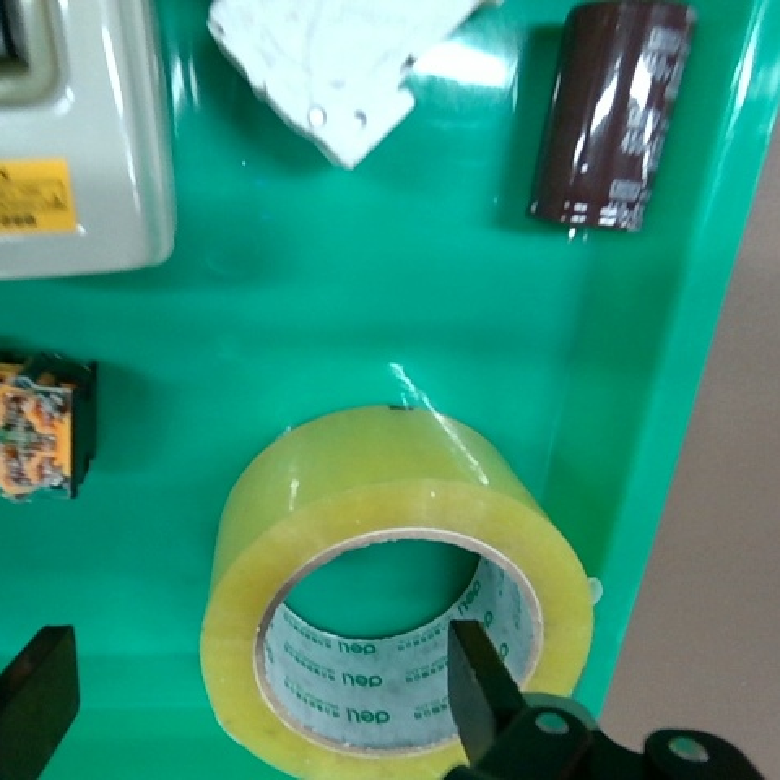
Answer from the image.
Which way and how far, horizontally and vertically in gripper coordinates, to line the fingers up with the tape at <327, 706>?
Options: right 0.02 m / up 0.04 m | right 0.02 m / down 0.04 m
right 0.02 m / down 0.04 m
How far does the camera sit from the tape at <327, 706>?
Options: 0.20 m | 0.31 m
0.20 m
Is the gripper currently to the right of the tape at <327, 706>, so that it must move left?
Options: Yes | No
No
